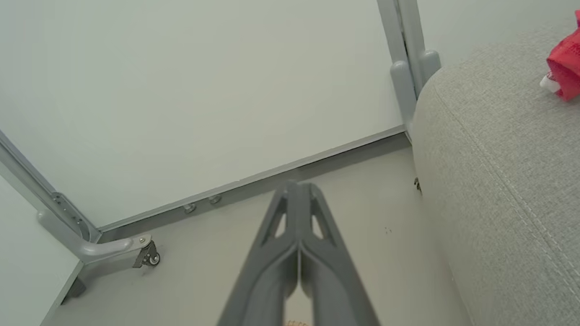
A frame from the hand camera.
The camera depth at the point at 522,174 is 281mm.
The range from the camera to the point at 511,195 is 280mm.
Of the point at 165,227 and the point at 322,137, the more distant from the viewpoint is the point at 165,227.
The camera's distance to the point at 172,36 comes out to 748mm.
